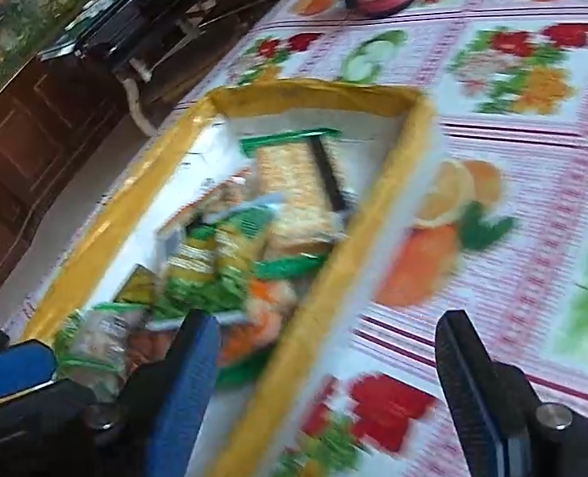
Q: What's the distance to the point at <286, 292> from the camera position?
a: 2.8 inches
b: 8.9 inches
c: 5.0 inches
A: b: 8.9 inches
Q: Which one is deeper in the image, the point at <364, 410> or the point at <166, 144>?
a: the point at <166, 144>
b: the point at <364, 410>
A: a: the point at <166, 144>
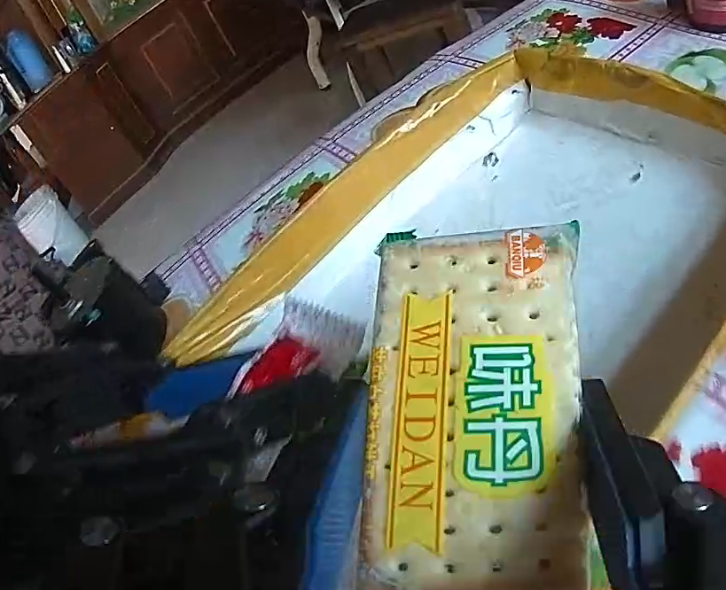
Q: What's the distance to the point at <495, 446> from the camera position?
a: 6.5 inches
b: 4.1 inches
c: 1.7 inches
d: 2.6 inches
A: b: 4.1 inches
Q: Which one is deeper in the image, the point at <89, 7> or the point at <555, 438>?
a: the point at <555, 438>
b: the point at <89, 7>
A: b: the point at <89, 7>
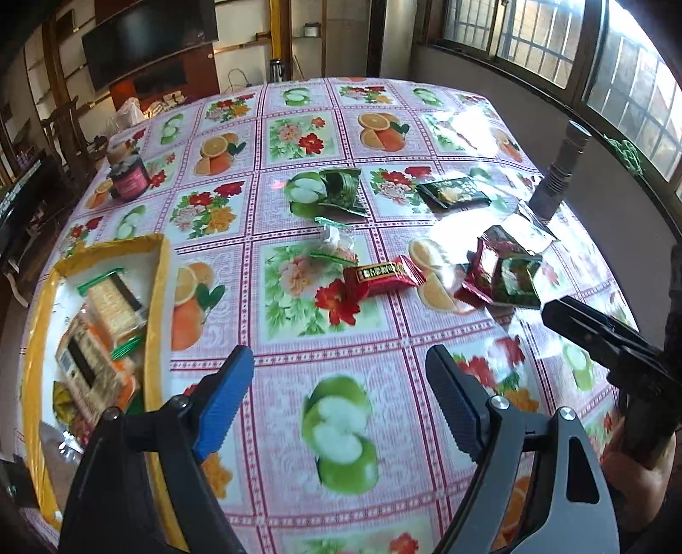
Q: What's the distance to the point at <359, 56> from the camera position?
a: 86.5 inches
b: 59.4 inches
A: b: 59.4 inches
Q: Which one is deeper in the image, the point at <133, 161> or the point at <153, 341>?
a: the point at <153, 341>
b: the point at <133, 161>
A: b: the point at <133, 161>
